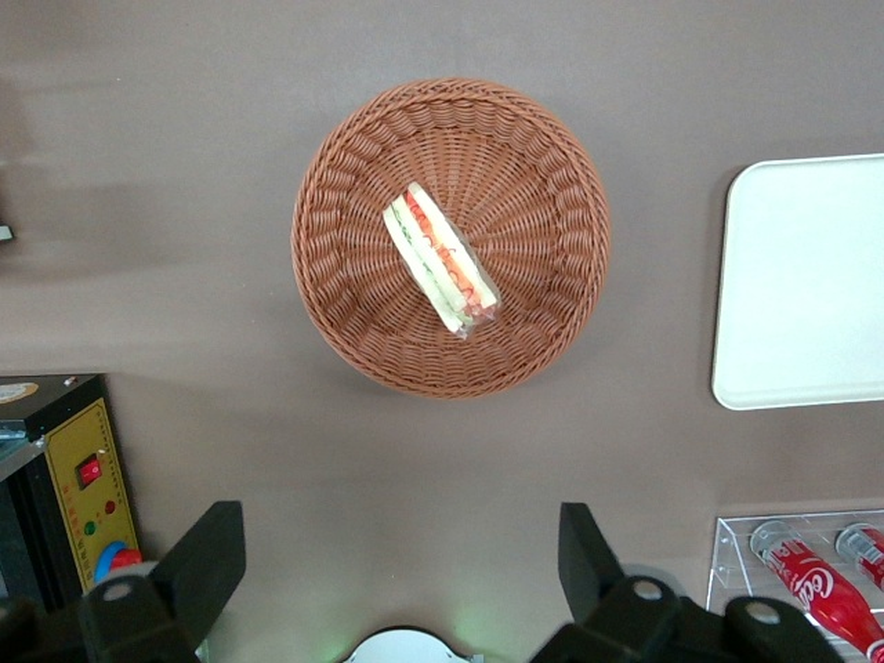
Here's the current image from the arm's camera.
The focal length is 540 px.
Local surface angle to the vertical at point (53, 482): 2°
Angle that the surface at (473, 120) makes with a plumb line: 27°
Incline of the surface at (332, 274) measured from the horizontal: 58°
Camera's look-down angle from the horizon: 74°
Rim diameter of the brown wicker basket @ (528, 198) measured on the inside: 0.273 m
